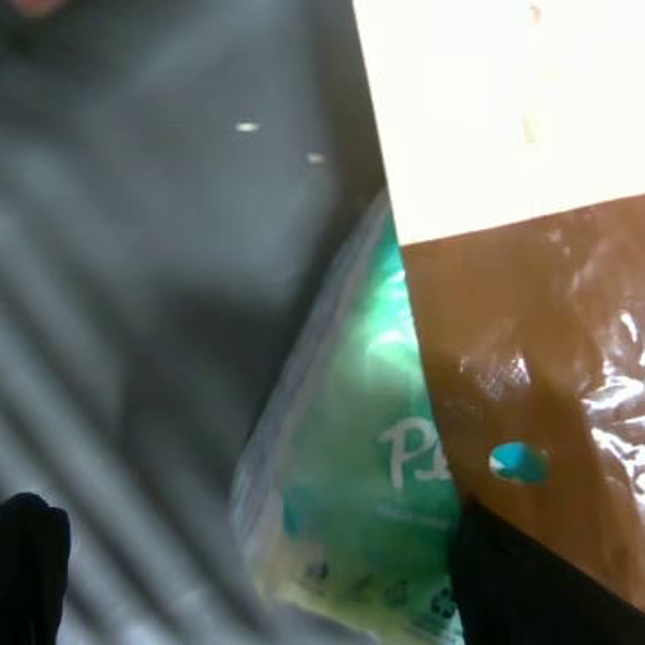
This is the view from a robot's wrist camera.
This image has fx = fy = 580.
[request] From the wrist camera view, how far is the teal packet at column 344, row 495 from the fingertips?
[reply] 1.6 cm
